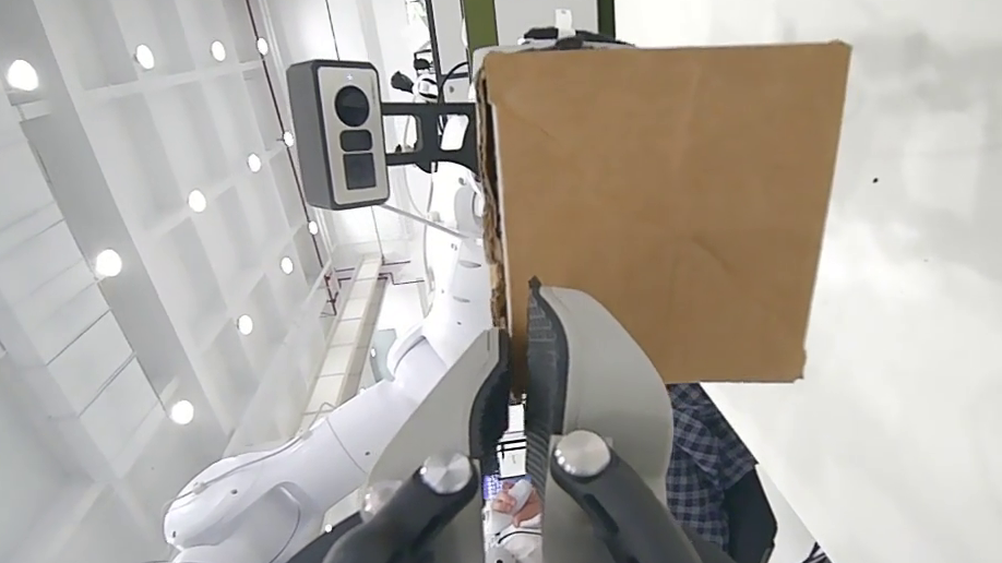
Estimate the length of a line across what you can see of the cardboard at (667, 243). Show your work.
Actual span ≈ 8.6 cm
Edge pixels: (663, 49), (671, 382)
Span in pixels = sqrt((671 - 663)^2 + (382 - 49)^2) = 333 px
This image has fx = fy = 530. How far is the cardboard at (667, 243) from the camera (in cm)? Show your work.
Distance = focal length * actual span / span in pixels = 530 * 8.6 / 333 = 13.7 cm
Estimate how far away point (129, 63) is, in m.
4.22
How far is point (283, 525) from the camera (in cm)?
53.4
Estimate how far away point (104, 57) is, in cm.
408.0
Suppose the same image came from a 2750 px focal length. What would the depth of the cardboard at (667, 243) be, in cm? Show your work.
Distance = focal length * actual span / span in pixels = 2750 * 8.6 / 333 = 71.0 cm
